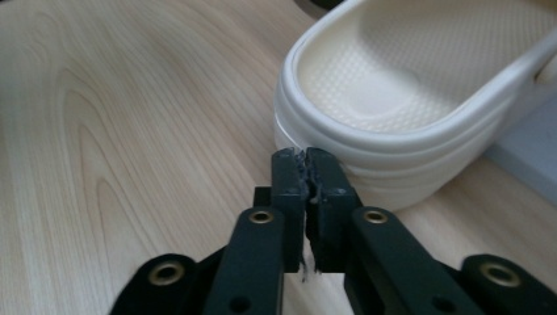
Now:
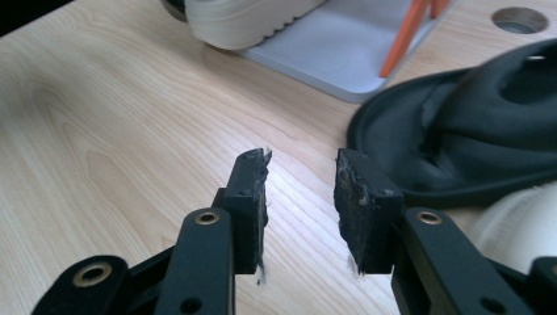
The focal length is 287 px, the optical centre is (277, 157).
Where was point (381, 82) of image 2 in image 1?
out of view
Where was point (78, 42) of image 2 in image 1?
[145, 18]
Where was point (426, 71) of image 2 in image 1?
out of view
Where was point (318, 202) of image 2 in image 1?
out of view
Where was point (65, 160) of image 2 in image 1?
[88, 272]
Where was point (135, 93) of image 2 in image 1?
[230, 149]
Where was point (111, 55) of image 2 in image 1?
[192, 55]
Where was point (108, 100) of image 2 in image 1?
[180, 148]
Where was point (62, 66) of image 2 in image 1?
[116, 56]
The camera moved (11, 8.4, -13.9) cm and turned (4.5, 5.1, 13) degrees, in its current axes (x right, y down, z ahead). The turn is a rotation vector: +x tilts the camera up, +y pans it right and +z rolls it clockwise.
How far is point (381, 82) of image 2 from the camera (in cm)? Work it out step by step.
In image 1: out of view, so can't triangulate
Estimated depth ≈ 25.0 cm
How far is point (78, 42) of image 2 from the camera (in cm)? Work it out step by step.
In image 1: (145, 18)
Lens distortion: small
Without the rotation = (145, 18) rotated by (-4.5, -5.1, -13) degrees = (91, 75)
Shift in y = 75 - 42 = 33 px
Pixels from centre = 75 - 157 = -82 px
Depth = (focal length · move down - pixels from centre · move ahead) / shift = (287 · 8.4 - (-82) · (-13.9)) / 33 = (2410.8 - 1139.8) / 33 = 1271 / 33 = 38.5 cm
